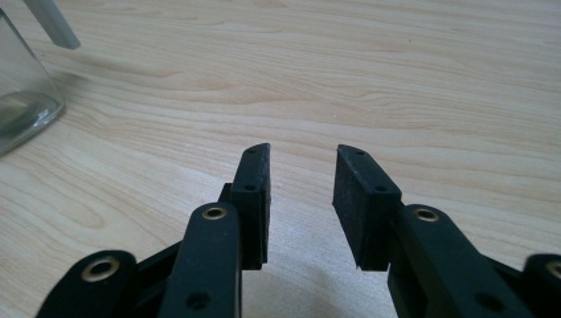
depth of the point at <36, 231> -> I'd estimate 14 cm.
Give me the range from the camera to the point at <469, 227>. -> Depth: 14 cm.
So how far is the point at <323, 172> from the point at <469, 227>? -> Estimated: 8 cm.
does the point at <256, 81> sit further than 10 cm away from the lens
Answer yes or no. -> Yes
